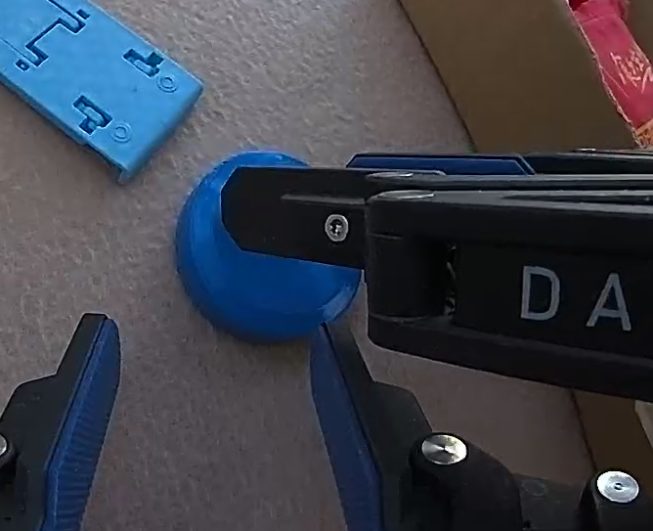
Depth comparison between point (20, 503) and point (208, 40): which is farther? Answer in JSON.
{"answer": "point (208, 40)"}
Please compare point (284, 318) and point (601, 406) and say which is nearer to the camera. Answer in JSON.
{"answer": "point (284, 318)"}
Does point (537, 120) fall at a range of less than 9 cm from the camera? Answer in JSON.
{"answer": false}
